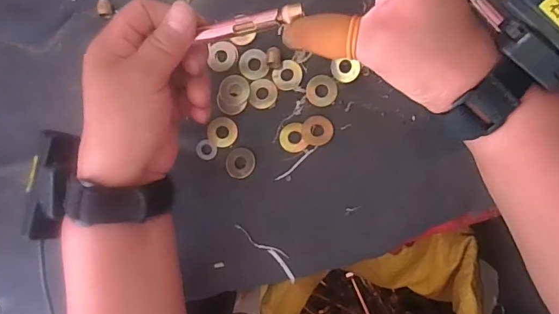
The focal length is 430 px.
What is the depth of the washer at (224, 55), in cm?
35.2
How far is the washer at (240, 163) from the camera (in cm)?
34.5
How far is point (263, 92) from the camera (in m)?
0.347
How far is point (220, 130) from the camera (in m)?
0.348
